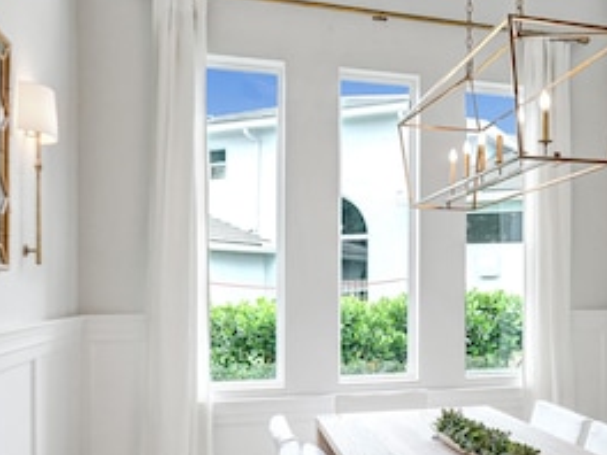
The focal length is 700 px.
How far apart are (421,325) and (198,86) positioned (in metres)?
1.97

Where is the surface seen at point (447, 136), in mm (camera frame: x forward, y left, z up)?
(4610, -964, 599)

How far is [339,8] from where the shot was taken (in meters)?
4.57

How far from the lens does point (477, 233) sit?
15.4ft

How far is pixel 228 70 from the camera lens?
15.3ft

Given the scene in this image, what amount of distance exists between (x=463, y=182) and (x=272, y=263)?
7.62ft

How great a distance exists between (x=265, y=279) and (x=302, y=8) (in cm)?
169

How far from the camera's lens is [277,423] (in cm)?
280

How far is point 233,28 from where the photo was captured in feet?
14.9

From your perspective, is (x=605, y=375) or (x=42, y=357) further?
(x=605, y=375)

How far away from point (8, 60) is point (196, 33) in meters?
1.47

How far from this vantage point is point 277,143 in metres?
4.59

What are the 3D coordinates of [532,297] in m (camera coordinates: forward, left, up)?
(4.45, -1.53, -0.46)

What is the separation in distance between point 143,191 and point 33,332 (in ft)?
4.48

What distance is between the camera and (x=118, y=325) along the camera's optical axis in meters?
4.29

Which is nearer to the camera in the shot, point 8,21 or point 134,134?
point 8,21

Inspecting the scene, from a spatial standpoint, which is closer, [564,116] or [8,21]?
[8,21]

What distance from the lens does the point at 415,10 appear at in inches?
184

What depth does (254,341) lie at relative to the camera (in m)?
4.51

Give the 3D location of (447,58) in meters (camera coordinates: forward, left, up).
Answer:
(4.65, -0.97, 1.11)

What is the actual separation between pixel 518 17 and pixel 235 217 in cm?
298
